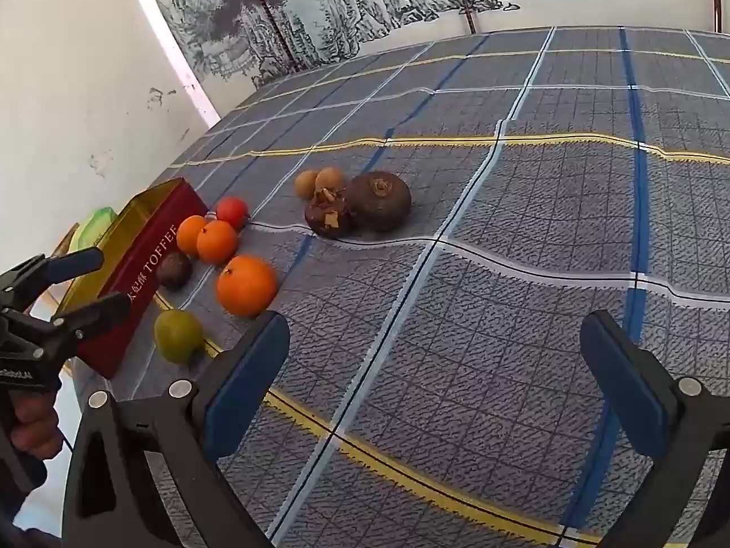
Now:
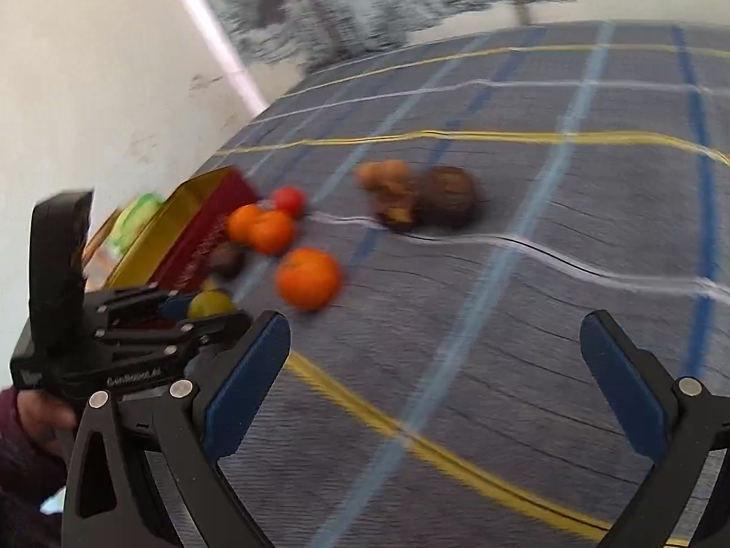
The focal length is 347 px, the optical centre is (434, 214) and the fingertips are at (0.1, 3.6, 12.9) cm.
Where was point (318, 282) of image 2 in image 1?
[255, 288]
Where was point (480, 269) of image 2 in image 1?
[407, 270]
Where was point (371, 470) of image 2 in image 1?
[305, 471]
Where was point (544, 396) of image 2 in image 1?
[472, 395]
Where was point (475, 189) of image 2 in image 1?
[405, 193]
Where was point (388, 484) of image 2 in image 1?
[322, 485]
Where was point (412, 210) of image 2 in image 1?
[343, 215]
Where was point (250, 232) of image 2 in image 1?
[197, 241]
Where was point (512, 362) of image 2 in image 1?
[439, 361]
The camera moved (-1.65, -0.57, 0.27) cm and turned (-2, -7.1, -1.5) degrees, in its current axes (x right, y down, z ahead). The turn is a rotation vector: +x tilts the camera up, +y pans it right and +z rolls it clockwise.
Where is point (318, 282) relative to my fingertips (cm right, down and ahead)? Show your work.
Same point in image 1: (255, 288)
Lens distortion: too large to triangulate
Estimated depth ≈ 19.3 cm
Right of the camera ≈ -6.8 cm
Down from the camera ≈ 4.0 cm
Offset = (right, down, depth) - fingertips = (-6.8, 4.0, 19.3) - (0.1, 3.6, 12.9) = (-6.9, 0.4, 6.4) cm
Would the fingertips close on that exact spot? no
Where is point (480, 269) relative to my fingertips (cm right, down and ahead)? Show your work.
Same point in image 1: (407, 270)
Lens distortion: small
Corrected for the turn = (407, 270) rotated by (2, 7.1, 1.5) degrees = (449, 257)
Shift in x = 449 - 480 = -31 px
Pixels from centre = 449 - 434 = 15 px
Depth = (focal length · move right - pixels from centre · move ahead) / shift = (347 · (-1.65) - 15 · 0.27) / (-31) = (-572.55 - 4.05) / (-31) = -576.6 / (-31) = 18.6 cm
Right of the camera = (x - centre x) · depth / focal length = (480 - 434) · 18.6 / 347 = 2.5 cm
Down from the camera = (y - centre y) · depth / focal length = (269 - 214) · 18.6 / 347 = 2.9 cm
Offset = (right, down, depth) - fingertips = (2.5, 2.9, 18.6) - (0.1, 3.6, 12.9) = (2.4, -0.7, 5.7) cm
Would the fingertips close on that exact spot? no
